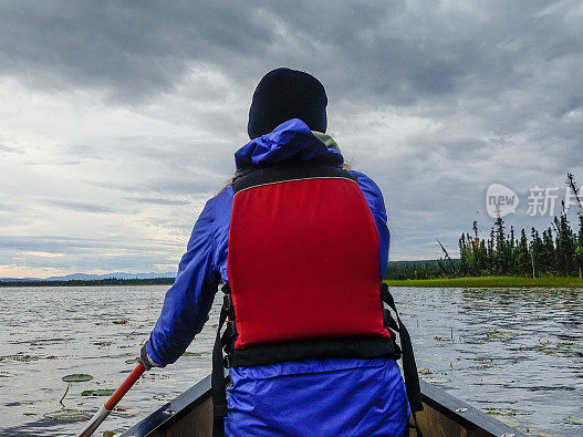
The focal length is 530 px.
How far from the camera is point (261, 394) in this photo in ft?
8.00

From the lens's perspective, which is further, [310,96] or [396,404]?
[310,96]

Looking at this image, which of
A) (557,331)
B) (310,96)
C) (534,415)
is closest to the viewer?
(310,96)

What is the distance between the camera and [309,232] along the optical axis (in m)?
2.42

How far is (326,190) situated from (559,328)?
1796cm

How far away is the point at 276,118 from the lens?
2955 millimetres

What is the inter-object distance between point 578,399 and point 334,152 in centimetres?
749

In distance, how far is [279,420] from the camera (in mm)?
2389

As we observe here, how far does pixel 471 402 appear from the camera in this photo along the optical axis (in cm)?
837

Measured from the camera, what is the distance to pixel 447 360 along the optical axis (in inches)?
482

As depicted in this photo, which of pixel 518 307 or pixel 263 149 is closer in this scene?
pixel 263 149

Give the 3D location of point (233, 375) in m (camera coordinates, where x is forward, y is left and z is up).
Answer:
(2.58, 0.28, -0.75)

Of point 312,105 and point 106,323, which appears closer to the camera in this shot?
point 312,105

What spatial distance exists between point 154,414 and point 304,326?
6.86 ft

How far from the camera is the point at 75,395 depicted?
30.2 ft

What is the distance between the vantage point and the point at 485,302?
36974mm

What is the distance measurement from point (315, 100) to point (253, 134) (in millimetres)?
409

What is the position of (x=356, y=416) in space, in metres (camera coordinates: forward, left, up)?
(2.42, -0.29, -0.88)

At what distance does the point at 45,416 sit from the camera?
26.5 ft

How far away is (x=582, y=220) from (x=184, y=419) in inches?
3325

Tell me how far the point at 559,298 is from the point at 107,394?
35.4 m

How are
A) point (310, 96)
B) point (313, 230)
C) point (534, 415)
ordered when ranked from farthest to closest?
point (534, 415), point (310, 96), point (313, 230)

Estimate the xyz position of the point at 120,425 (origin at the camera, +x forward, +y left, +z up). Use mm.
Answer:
(7547, 2397, -2883)
